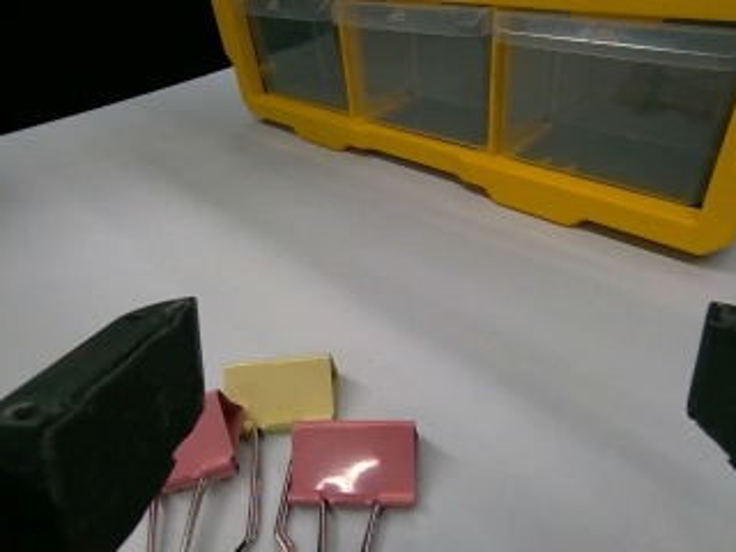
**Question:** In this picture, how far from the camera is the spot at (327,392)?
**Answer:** 18.9 centimeters

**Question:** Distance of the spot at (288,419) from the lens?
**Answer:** 18.8 centimeters

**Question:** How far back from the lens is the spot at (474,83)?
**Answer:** 28.6 centimeters

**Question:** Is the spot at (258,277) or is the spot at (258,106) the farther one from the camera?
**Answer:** the spot at (258,106)

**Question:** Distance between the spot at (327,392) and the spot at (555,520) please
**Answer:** 8.8 centimeters

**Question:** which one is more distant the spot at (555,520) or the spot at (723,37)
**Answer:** the spot at (723,37)

